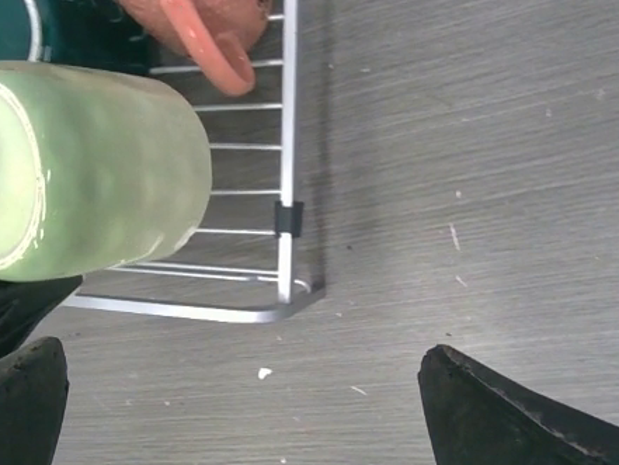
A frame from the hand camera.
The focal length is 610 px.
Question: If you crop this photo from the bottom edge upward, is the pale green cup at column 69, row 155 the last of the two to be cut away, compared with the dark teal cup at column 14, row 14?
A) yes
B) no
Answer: B

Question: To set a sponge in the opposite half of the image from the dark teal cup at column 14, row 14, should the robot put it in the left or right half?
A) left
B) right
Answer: B

